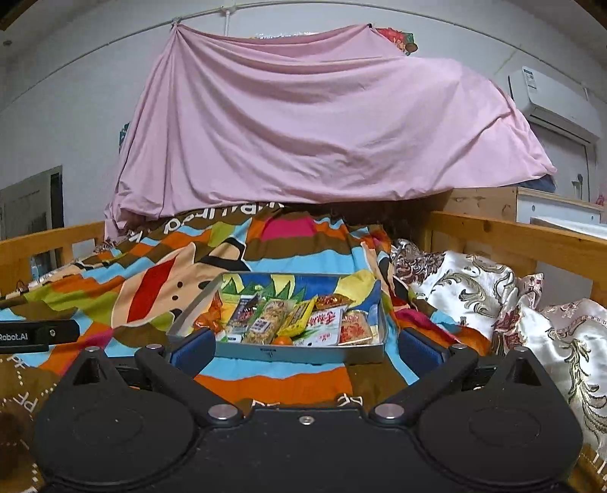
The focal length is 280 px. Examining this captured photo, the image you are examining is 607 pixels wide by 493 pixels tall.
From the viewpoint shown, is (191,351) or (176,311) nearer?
(191,351)

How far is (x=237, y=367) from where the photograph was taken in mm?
390

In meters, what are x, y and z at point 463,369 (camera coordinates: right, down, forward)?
(0.047, 0.033, 0.072)

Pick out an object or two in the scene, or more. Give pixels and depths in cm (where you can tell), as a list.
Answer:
- floral satin quilt (493,292): 39.2 cm
- wooden rail (512,235): 41.5 cm
- tray (304,353): 38.8 cm
- air conditioner (550,101)

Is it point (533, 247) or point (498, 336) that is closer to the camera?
point (498, 336)

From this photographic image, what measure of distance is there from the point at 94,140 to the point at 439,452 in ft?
5.588

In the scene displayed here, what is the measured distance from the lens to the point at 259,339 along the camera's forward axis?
41.6cm

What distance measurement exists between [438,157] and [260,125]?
566mm

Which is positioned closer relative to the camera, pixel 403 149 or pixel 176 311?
pixel 176 311

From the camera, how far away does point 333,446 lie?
0.047 meters

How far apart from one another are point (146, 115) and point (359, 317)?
1131 millimetres

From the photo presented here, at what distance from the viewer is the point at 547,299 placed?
30.2cm

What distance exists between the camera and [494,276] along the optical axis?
1.346 ft

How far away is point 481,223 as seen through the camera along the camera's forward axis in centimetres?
51.6

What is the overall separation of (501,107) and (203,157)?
1057 millimetres

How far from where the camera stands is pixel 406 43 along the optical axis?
1015 millimetres

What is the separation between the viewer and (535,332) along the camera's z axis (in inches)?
9.15

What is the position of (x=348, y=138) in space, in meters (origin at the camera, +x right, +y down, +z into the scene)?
(0.120, -0.353, 0.761)
